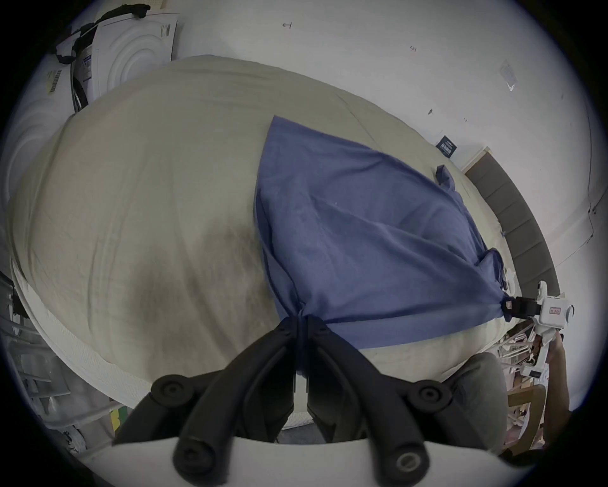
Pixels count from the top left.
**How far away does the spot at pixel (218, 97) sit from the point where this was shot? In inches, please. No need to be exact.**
Maybe 10 inches.

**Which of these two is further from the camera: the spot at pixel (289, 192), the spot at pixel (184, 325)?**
The spot at pixel (289, 192), it's more distant.

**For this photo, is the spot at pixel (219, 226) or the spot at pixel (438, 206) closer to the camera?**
Should be the spot at pixel (219, 226).

